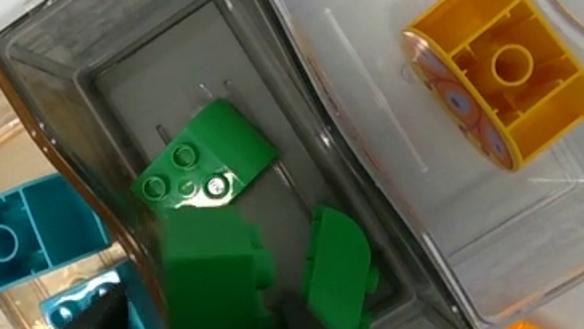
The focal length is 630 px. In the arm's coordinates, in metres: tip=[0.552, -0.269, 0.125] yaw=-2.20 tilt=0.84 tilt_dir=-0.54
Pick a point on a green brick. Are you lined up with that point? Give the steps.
Green brick: at (212, 299)
Going straight down, the gripper lands at: (200, 296)
Offset right in the picture: about 0.005 m
Offset up in the picture: about 0.002 m
Picture right, in the arm's axes = (cos(yaw), sin(yaw)) = (cos(-2.20), sin(-2.20)) = (-0.589, -0.808)
Picture up, in the arm's axes = (-sin(yaw), cos(yaw)) = (0.808, -0.589)
Move = offset right * picture right + offset up * picture up = 0.005 * (-0.589, -0.808) + 0.002 * (0.808, -0.589) = (-0.001, -0.005) m
Target = tip + move = (0.552, -0.269) + (-0.001, -0.005) = (0.551, -0.274) m
Distance to move = sqrt((-0.001)^2 + (-0.005)^2) = 0.005 m
Lined up (within 0.02 m)? 0.005 < 0.02, so yes
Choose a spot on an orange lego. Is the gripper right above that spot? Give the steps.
Orange lego: at (501, 71)
Going straight down, the gripper lands at: (200, 296)
Offset right in the picture: about 0.089 m
Offset up in the picture: about 0.066 m
Picture right, in the arm's axes = (cos(yaw), sin(yaw)) = (cos(-2.20), sin(-2.20)) = (-0.589, -0.808)
Picture up, in the arm's axes = (-sin(yaw), cos(yaw)) = (0.808, -0.589)
Move = offset right * picture right + offset up * picture up = 0.089 * (-0.589, -0.808) + 0.066 * (0.808, -0.589) = (0.001, -0.111) m
Target = tip + move = (0.552, -0.269) + (0.001, -0.111) = (0.553, -0.380) m
Distance to move = sqrt(0.001^2 + (-0.111)^2) = 0.111 m
Lined up (within 0.02 m)? 0.111 >= 0.02, so no
